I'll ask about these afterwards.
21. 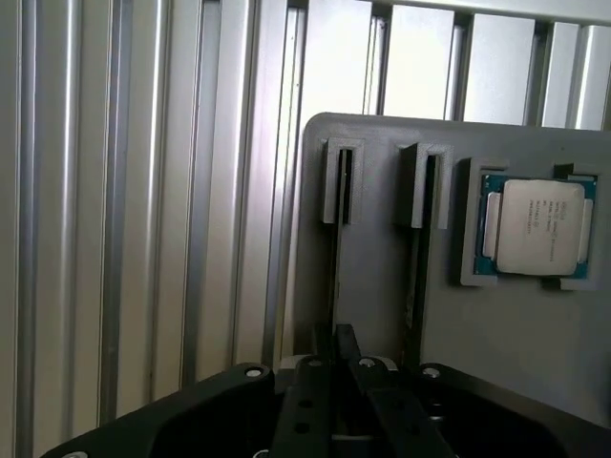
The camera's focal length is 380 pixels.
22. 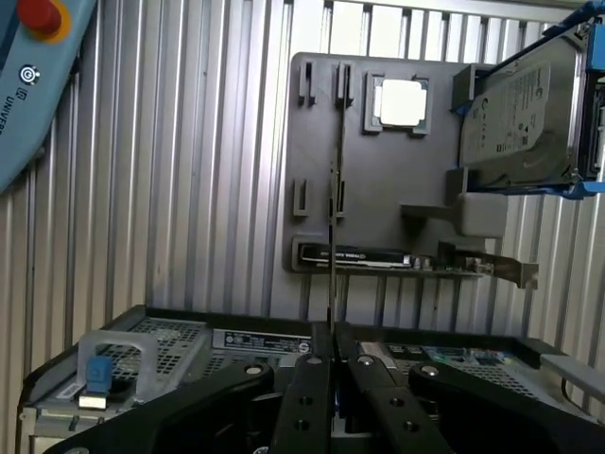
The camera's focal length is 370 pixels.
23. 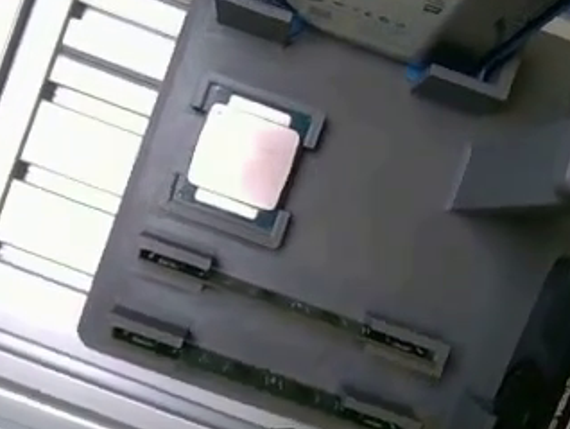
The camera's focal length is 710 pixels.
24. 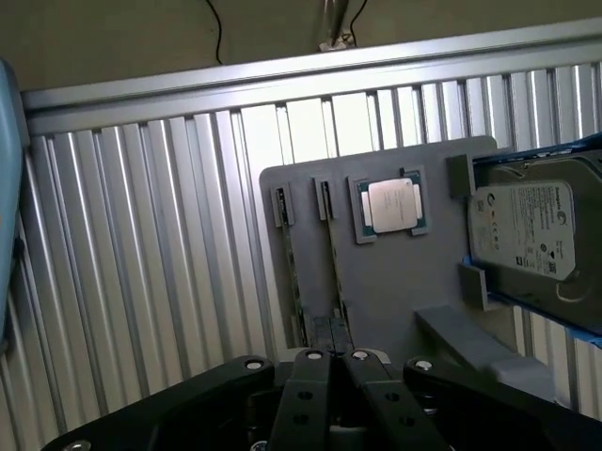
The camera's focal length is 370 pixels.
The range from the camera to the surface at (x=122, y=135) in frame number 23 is 13.0in.
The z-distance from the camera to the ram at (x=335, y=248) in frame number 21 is 6.6in.
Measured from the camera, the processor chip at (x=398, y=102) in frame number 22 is 14.1in away.
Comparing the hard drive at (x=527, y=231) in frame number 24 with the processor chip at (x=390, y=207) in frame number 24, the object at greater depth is the processor chip.
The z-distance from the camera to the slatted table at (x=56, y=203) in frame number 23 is 13.0in.
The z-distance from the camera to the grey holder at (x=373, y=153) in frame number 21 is 6.9in.
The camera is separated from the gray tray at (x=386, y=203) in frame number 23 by 13.0in.
